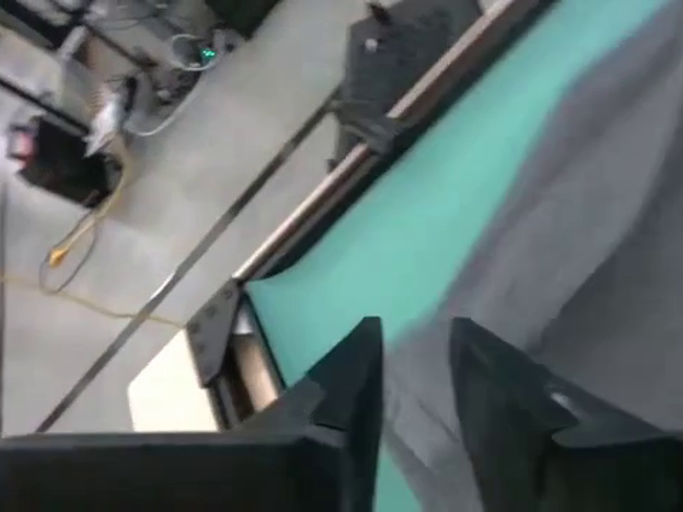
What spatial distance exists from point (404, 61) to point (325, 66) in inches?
52.78

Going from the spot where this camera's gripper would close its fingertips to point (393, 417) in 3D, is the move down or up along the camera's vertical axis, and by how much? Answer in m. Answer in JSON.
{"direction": "down", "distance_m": 0.070}

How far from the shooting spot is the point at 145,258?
2.381 meters

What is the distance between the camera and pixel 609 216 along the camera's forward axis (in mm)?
224

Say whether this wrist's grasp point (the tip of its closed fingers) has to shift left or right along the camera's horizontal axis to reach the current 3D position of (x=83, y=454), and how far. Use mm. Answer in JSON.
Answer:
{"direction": "left", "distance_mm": 38}

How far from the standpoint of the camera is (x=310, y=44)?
6.883 ft

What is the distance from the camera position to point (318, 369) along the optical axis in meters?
0.079

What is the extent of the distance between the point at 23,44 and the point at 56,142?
53.2 centimetres

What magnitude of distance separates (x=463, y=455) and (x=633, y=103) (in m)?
0.208

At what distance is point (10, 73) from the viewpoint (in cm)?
264.0

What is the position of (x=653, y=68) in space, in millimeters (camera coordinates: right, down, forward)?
(170, -102, 238)

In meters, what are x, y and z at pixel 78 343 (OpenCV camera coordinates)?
(-1.379, 0.463, 2.508)

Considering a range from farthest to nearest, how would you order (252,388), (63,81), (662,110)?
(63,81), (252,388), (662,110)

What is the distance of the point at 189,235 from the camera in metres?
2.208

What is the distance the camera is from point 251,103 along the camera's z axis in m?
2.246

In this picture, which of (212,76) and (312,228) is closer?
(312,228)

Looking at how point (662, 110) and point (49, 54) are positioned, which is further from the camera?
point (49, 54)

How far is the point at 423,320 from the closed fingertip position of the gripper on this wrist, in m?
0.163

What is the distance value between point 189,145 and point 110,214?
2.350ft

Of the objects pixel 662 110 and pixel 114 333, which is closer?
pixel 662 110

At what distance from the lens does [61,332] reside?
2659 millimetres

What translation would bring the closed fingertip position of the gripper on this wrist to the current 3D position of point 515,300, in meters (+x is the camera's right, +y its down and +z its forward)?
(0.075, 0.004, 0.130)

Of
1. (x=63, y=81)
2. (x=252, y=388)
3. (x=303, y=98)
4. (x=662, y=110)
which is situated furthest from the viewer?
(x=63, y=81)

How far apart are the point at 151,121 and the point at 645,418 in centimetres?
296.3

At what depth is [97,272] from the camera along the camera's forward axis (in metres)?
2.639

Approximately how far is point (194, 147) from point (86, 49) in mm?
945

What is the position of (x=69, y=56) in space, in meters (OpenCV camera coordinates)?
(-1.519, -1.118, 2.673)
